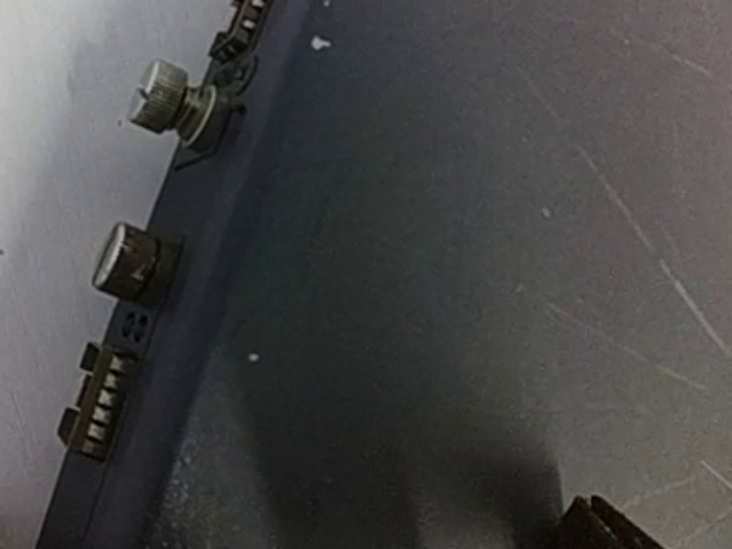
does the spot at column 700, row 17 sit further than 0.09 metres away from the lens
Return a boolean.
True
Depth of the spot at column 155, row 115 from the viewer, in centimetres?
8.9 centimetres or so.
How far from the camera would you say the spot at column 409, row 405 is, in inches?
3.3 inches from the camera.
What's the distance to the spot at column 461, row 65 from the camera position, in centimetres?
Around 9.0 centimetres.
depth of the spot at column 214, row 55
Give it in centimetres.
Looks like 10.0 centimetres.
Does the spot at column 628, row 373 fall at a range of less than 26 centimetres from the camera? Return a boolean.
True
